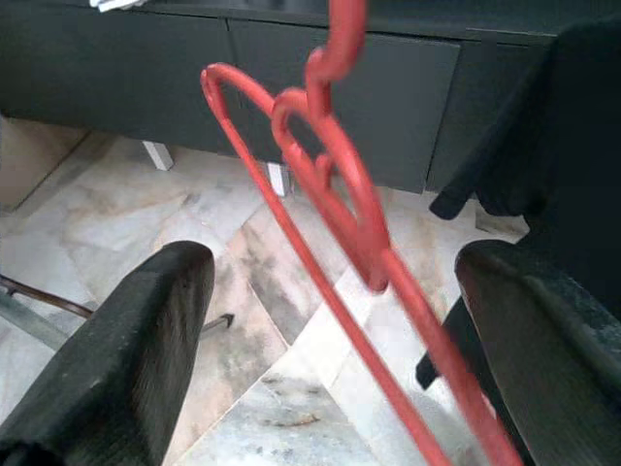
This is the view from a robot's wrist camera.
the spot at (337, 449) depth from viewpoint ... 28.3 in
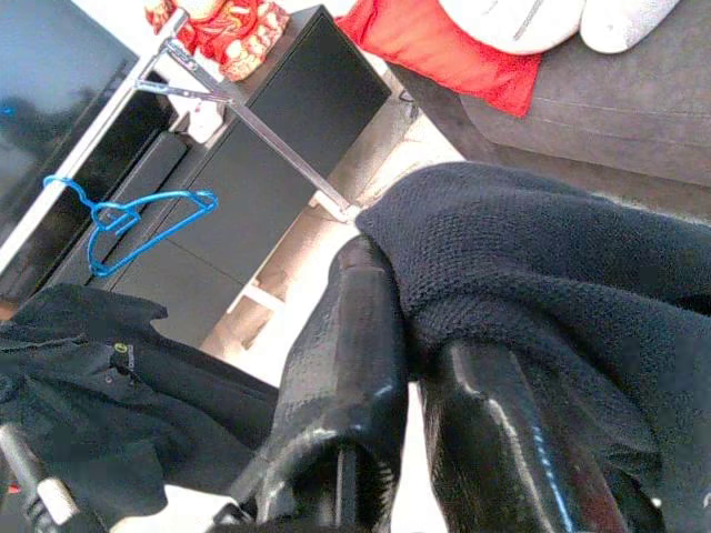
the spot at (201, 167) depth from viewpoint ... 45.9 in
